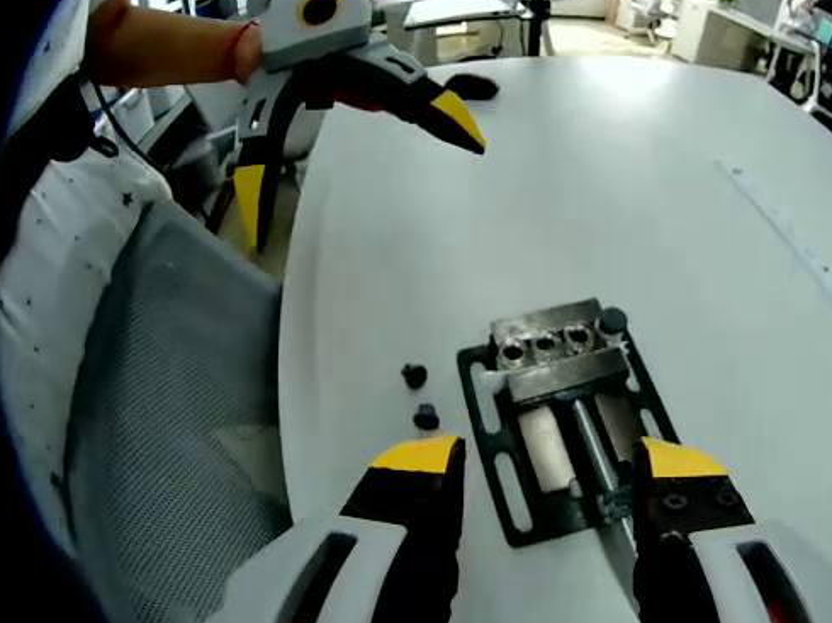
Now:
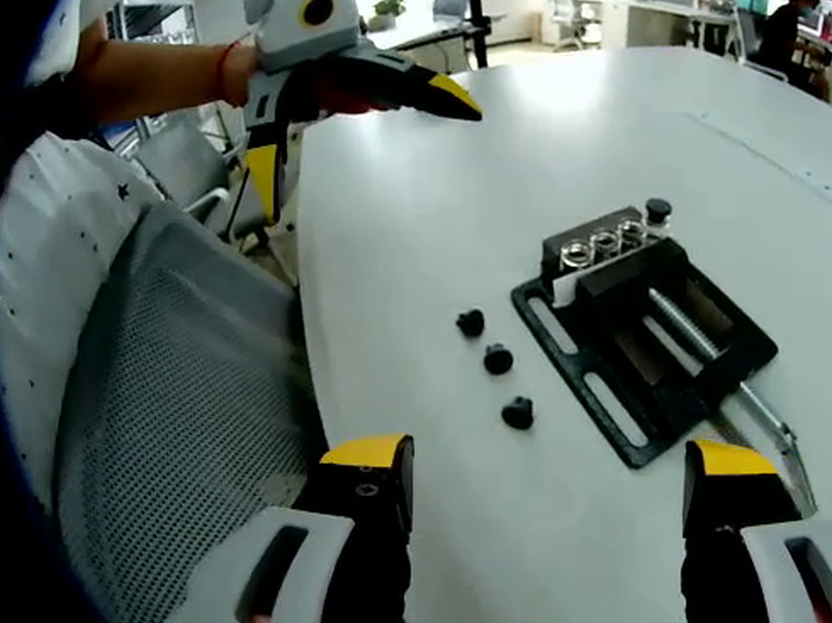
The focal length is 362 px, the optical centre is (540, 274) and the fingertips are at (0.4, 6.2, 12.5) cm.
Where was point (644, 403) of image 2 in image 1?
[535, 497]
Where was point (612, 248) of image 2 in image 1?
[550, 352]
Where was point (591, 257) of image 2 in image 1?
[527, 357]
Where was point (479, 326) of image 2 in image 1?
[421, 381]
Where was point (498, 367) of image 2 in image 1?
[425, 426]
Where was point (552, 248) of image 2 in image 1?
[498, 333]
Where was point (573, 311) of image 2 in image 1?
[500, 398]
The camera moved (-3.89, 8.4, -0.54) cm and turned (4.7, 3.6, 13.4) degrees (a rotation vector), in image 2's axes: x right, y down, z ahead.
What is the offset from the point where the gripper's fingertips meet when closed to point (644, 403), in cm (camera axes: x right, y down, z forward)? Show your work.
In image 1: (535, 497)
Lens distortion: too large to triangulate
Estimated depth: about 19.4 cm
Right of the camera: about 6.0 cm
Down from the camera: about 7.4 cm
From the fingertips = (right, down, depth) - fingertips = (6.0, 7.4, 19.4) - (0.4, 6.2, 12.5) = (5.6, 1.2, 6.9) cm
Between the fingers? no
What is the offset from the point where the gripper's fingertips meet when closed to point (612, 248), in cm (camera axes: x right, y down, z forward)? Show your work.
In image 1: (550, 352)
Lens distortion: small
With the camera's turn undone = (550, 352) rotated by (-4.7, -3.6, -13.4) degrees = (549, 381)
Shift in y = 381 - 248 = 133 px
Pixels from centre = 381 - 274 = 107 px
Depth = (focal length * move down - pixels from centre * move ahead) / shift = (362 * 8.4 - 107 * (-0.54)) / 133 = (3040.8 - (-57.78)) / 133 = 3098.58 / 133 = 23.3 cm
Right of the camera = (x - centre x) * depth / focal length = (612 - 540) * 23.3 / 362 = 4.6 cm
Down from the camera = (y - centre y) * depth / focal length = (248 - 274) * 23.3 / 362 = -1.7 cm
From the fingertips = (right, down, depth) - fingertips = (4.6, -1.7, 23.3) - (0.4, 6.2, 12.5) = (4.2, -7.9, 10.8) cm
Between the fingers? no
